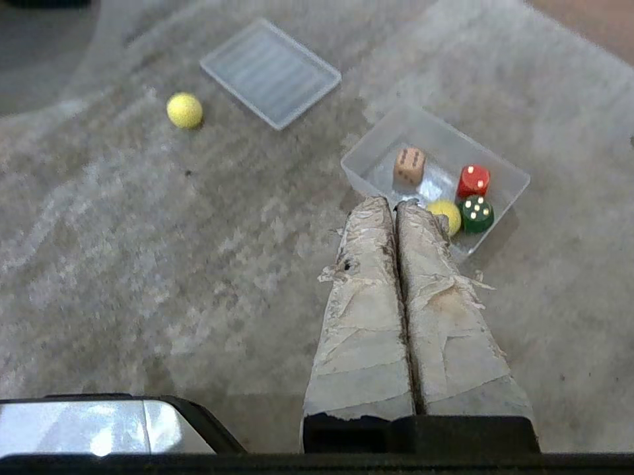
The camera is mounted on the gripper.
The distance separating the surface at [88, 211] and the surface at [216, 210] is roughly 252 mm.
Looking through the camera, the surface at [53, 247] is about 820 mm away.
The estimated depth of the surface at [421, 102] from the camera is 828 mm.
The camera sees the surface at [321, 161] at a depth of 807 mm.
The real-world distance between the surface at [53, 247] and the surface at [226, 373] is approximately 417 mm.
